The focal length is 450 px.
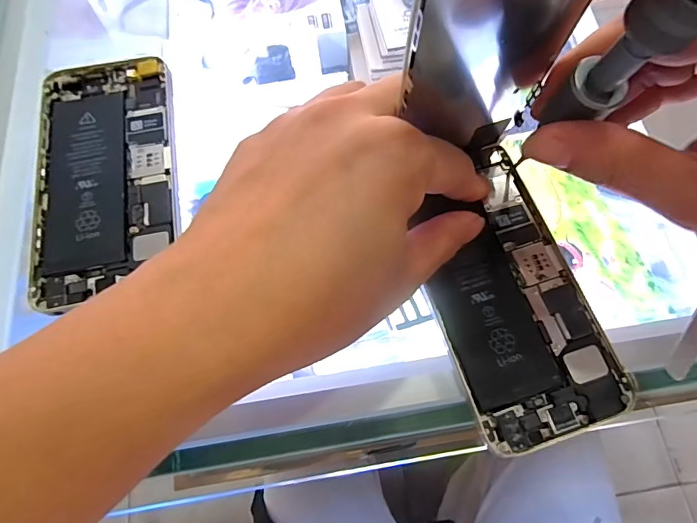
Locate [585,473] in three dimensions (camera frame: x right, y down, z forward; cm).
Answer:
(29.2, 26.0, 54.0)

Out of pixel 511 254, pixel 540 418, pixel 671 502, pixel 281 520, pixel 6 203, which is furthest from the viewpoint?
pixel 671 502

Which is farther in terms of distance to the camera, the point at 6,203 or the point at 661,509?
the point at 661,509

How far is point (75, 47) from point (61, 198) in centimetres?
43.9

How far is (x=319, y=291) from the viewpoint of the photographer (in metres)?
0.12

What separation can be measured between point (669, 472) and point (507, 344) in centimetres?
110.3

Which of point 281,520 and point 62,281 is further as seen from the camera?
point 281,520

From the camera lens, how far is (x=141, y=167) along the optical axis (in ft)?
0.69

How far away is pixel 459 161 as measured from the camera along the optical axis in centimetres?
15.4

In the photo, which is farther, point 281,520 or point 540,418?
point 281,520

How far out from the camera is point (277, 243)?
120mm

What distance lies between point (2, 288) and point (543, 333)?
23.0 cm

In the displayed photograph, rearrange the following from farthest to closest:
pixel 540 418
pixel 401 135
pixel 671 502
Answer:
1. pixel 671 502
2. pixel 540 418
3. pixel 401 135

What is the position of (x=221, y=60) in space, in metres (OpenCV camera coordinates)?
(-0.139, -0.222, 0.513)

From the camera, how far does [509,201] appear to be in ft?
0.64

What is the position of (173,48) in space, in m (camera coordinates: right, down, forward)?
(-0.194, -0.239, 0.523)

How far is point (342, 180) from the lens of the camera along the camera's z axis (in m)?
0.12

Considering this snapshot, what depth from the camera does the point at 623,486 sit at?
0.98 metres

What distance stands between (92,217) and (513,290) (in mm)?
178

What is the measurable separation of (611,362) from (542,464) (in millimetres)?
460

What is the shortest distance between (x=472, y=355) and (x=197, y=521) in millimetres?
1035

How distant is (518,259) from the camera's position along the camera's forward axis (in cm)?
18.3

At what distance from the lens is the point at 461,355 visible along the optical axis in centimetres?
17.0
